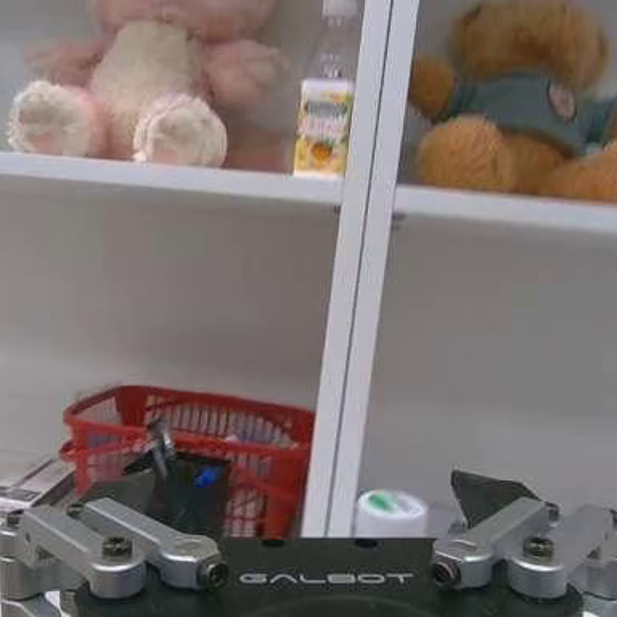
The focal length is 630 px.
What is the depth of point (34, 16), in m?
0.741
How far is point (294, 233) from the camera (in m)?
0.716
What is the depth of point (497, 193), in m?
0.477
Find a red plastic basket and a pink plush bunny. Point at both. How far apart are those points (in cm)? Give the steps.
Red plastic basket: pixel (265, 498), depth ≈ 57.8 cm
Pink plush bunny: pixel (137, 93), depth ≈ 57.7 cm
Gap across the image ≈ 39.1 cm
Depth gap = 57.8 - 57.7 = 0.1 cm
Total distance = √(gap across the image² + depth gap²) = √(39.1² + 0.1²) = 39.1 cm
